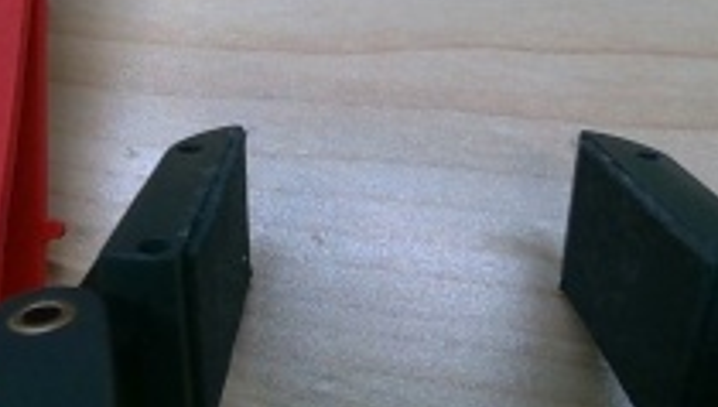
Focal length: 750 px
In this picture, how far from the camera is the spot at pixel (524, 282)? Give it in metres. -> 0.112m
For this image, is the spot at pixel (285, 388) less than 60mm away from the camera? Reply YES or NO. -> NO
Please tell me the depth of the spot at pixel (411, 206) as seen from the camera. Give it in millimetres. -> 117mm
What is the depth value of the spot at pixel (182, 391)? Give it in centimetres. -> 7.2cm
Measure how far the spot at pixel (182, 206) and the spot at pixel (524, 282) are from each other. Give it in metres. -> 0.057m
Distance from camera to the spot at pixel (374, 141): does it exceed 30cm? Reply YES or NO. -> NO
